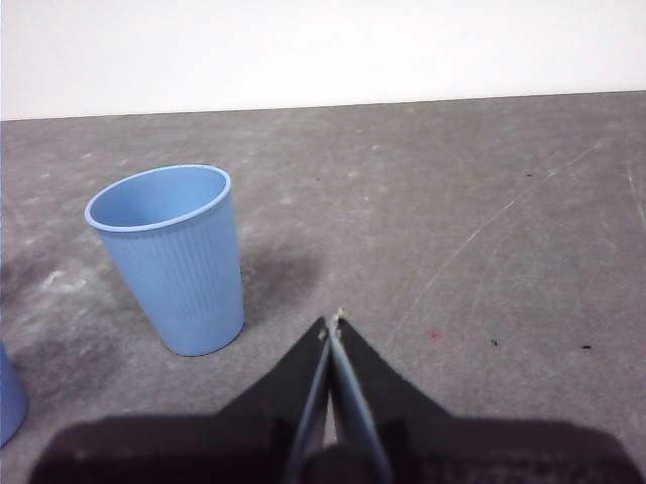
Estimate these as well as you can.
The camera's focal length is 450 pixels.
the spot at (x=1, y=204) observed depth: 0.54 m
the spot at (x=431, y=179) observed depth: 0.48 m
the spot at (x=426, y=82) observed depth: 0.70 m
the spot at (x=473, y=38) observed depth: 0.66 m
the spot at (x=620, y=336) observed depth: 0.28 m
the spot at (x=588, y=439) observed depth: 0.06 m
